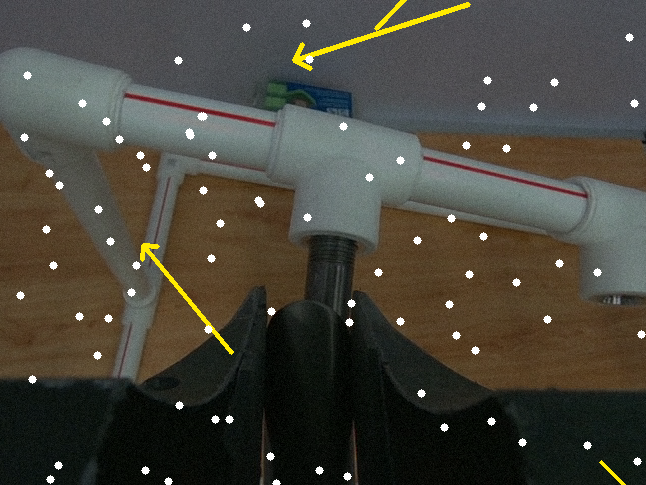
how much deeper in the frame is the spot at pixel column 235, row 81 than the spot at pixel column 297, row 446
46.5 cm
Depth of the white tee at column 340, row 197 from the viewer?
17.2 cm
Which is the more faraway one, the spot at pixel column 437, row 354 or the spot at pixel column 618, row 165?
the spot at pixel column 618, row 165
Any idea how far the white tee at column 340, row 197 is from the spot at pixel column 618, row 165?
80.9 cm
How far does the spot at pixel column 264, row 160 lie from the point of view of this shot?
18.1 cm
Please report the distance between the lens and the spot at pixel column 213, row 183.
58.8 cm
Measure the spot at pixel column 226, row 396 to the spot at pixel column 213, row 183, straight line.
55.0 cm
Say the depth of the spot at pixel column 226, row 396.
6.5 cm
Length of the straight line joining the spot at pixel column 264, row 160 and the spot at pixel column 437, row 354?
47.3 cm
